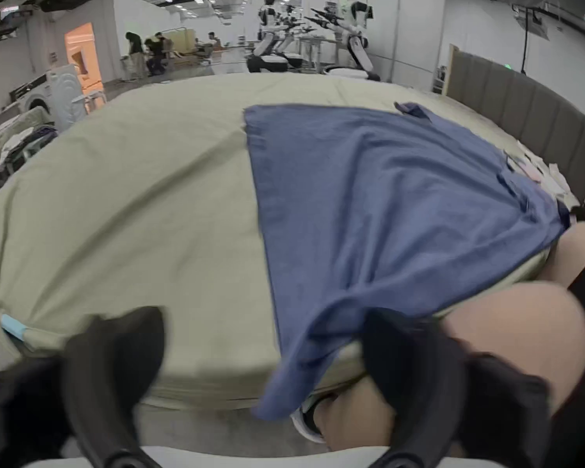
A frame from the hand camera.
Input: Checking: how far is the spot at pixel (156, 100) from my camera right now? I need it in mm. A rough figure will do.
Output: 537
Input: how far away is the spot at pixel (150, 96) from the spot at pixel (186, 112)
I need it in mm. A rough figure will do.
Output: 415
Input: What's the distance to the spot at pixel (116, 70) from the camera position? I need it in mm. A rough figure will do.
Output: 3803
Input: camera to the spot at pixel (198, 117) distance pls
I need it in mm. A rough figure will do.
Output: 387
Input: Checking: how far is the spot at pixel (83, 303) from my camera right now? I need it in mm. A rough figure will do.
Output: 117
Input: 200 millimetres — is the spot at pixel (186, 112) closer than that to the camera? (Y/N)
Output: N
